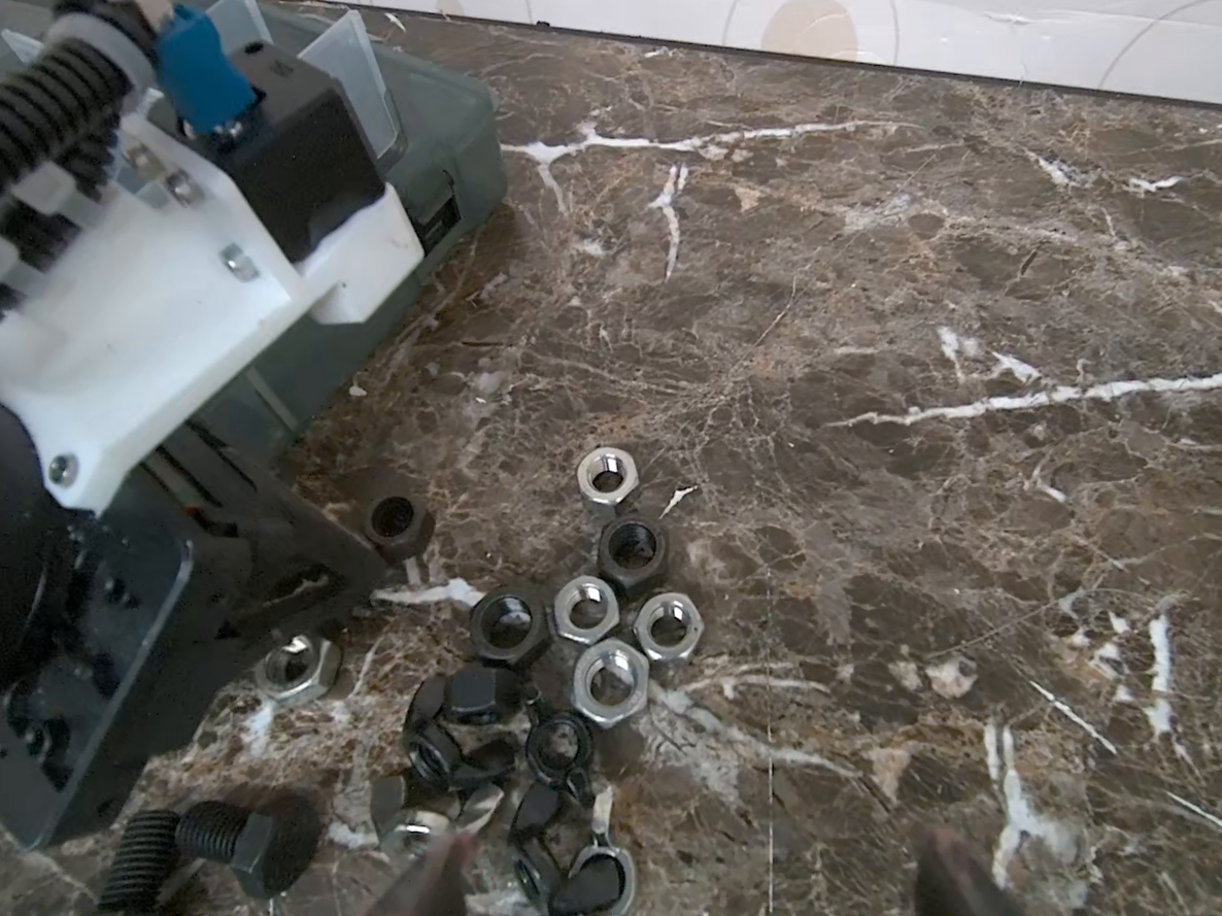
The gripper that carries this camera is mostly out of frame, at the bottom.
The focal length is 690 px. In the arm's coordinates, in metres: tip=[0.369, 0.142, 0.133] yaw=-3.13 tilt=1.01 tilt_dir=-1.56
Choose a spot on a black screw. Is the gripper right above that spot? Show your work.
Black screw: pixel (262, 842)
Spot straight below the gripper: (688, 908)
Error right in the image ≈ -0.115 m
Error up in the image ≈ 0.013 m
Image right, in the arm's axes = (cos(yaw), sin(yaw)) = (cos(-3.13), sin(-3.13)) = (-1.000, -0.012)
Image up, in the arm's axes = (-sin(yaw), cos(yaw)) = (0.012, -1.000)
Move = error right * image right + error up * image up = -0.115 * (-1.000, -0.012) + 0.013 * (0.012, -1.000) = (0.115, -0.012) m
Goal = tip + move = (0.369, 0.142) + (0.115, -0.012) = (0.484, 0.130) m
Distance to move = sqrt(0.115^2 + (-0.012)^2) = 0.116 m
Lined up (within 0.02 m)? 0.116 >= 0.02, so no
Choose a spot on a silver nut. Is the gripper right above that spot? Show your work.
Silver nut: pixel (612, 662)
Spot straight below the gripper: (688, 908)
Error right in the image ≈ -0.025 m
Error up in the image ≈ 0.065 m
Image right, in the arm's axes = (cos(yaw), sin(yaw)) = (cos(-3.13), sin(-3.13)) = (-1.000, -0.012)
Image up, in the arm's axes = (-sin(yaw), cos(yaw)) = (0.012, -1.000)
Move = error right * image right + error up * image up = -0.025 * (-1.000, -0.012) + 0.065 * (0.012, -1.000) = (0.026, -0.065) m
Goal = tip + move = (0.369, 0.142) + (0.026, -0.065) = (0.395, 0.077) m
Distance to move = sqrt(0.026^2 + (-0.065)^2) = 0.070 m
Lined up (within 0.02 m)? 0.070 >= 0.02, so no
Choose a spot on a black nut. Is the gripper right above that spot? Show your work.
Black nut: pixel (633, 546)
Spot straight below the gripper: (688, 908)
Error right in the image ≈ -0.021 m
Error up in the image ≈ 0.104 m
Image right, in the arm's axes = (cos(yaw), sin(yaw)) = (cos(-3.13), sin(-3.13)) = (-1.000, -0.012)
Image up, in the arm's axes = (-sin(yaw), cos(yaw)) = (0.012, -1.000)
Move = error right * image right + error up * image up = -0.021 * (-1.000, -0.012) + 0.104 * (0.012, -1.000) = (0.022, -0.104) m
Goal = tip + move = (0.369, 0.142) + (0.022, -0.104) = (0.391, 0.038) m
Distance to move = sqrt(0.022^2 + (-0.104)^2) = 0.106 m
Lined up (within 0.02 m)? 0.106 >= 0.02, so no
